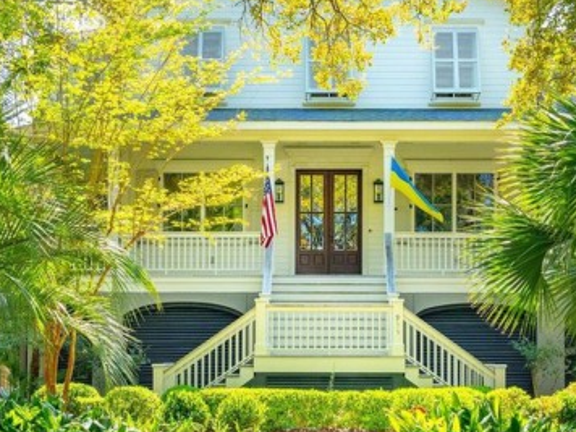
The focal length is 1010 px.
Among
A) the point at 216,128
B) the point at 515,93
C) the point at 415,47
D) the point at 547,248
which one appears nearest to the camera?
the point at 547,248

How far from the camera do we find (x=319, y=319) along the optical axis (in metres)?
17.4

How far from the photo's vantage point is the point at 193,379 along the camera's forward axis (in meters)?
17.5

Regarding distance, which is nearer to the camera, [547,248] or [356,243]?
[547,248]

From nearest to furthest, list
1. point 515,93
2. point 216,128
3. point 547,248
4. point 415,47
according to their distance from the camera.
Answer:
point 547,248
point 515,93
point 216,128
point 415,47

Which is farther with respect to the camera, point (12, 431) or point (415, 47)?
point (415, 47)

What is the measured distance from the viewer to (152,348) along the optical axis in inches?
810

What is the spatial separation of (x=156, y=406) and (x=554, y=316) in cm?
599

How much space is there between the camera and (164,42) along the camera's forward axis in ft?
50.6

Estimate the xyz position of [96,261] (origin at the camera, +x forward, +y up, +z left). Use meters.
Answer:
(10.01, -0.44, 1.88)

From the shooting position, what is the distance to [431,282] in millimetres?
19753

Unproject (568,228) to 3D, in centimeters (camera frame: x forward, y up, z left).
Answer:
(907, -12, -255)

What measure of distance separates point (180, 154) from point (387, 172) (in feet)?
15.1

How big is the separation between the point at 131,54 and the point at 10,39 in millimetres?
2367

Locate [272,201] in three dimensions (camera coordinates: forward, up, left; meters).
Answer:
(18.52, 0.27, 0.28)

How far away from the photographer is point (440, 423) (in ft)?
33.2

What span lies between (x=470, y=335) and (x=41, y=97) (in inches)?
408

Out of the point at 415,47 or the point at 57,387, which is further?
the point at 415,47

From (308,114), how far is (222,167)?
8.04 feet

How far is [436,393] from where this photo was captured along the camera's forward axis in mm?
14311

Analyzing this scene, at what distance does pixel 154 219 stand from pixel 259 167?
6.47 metres

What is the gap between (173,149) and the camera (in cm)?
1879

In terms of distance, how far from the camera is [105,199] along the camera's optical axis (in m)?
17.1
